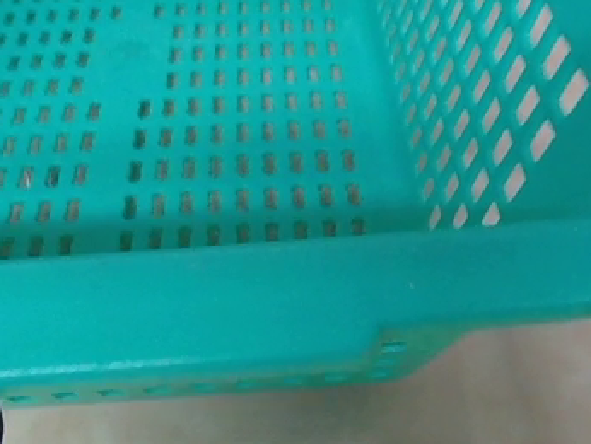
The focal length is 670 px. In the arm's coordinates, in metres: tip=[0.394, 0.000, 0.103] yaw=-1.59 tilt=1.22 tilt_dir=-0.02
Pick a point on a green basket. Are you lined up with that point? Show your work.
Green basket: pixel (292, 315)
Going straight down, the gripper lands at: (329, 397)
Error right in the picture ≈ -0.004 m
Error up in the picture ≈ 0.002 m
Picture right, in the arm's axes = (cos(yaw), sin(yaw)) = (cos(-1.59), sin(-1.59)) = (-0.019, -1.000)
Picture up, in the arm's axes = (-sin(yaw), cos(yaw)) = (1.000, -0.019)
Move = error right · picture right + error up · picture up = -0.004 · (-0.019, -1.000) + 0.002 · (1.000, -0.019) = (0.002, 0.004) m
New position = tip + move = (0.394, 0.000) + (0.002, 0.004) = (0.396, 0.004) m
Distance to move = √(0.002² + 0.004²) = 0.004 m
Lined up (within 0.02 m)? 0.004 < 0.02, so yes
